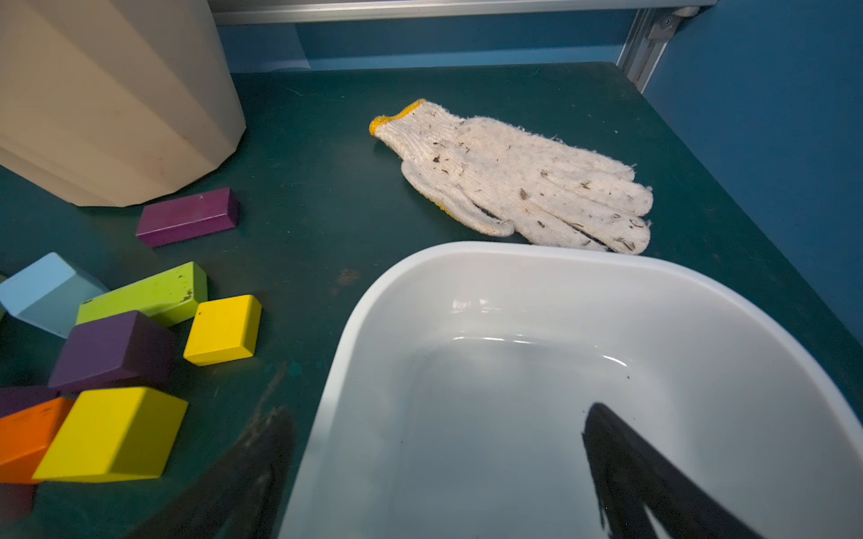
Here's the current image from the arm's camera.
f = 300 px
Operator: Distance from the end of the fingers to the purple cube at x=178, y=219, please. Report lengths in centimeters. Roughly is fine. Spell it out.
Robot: twenty-three centimetres
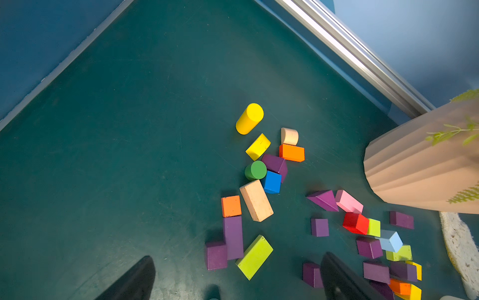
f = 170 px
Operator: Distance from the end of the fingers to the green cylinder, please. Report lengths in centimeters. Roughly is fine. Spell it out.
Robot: nineteen centimetres
